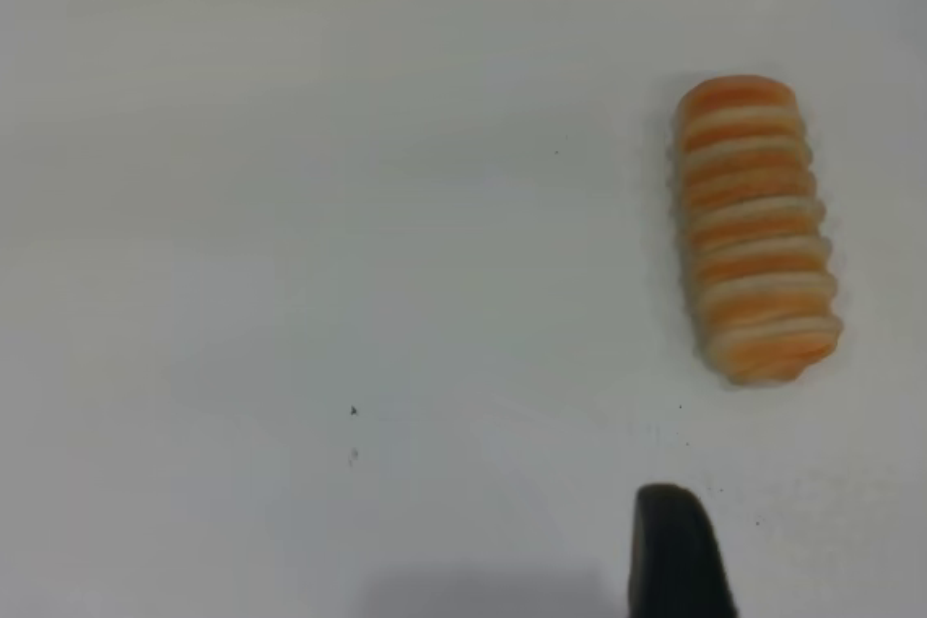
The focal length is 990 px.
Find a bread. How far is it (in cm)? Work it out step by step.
Pixel: (755, 226)
Opposite edges: (734, 75), (772, 383)
Apparent size = √((772 - 734)² + (383 - 75)²) = 310 px
Real size ≈ 14.9 cm
Depth = focal length · real size / apparent size = 990 · 14.9 / 310 = 47.6 cm
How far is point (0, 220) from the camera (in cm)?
51.2
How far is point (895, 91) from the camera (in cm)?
50.6
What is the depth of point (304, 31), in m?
0.53
